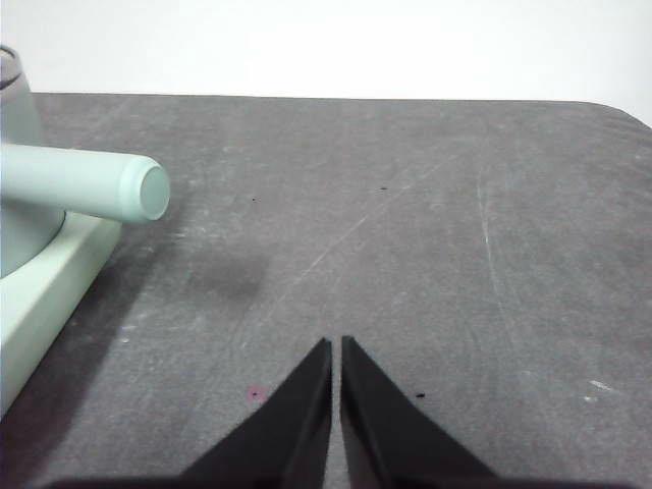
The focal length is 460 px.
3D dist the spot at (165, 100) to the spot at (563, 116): 22 inches
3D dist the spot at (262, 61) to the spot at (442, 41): 10 inches
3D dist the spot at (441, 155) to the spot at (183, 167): 11 inches
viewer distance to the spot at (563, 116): 25 inches
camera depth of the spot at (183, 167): 19 inches
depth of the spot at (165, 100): 26 inches
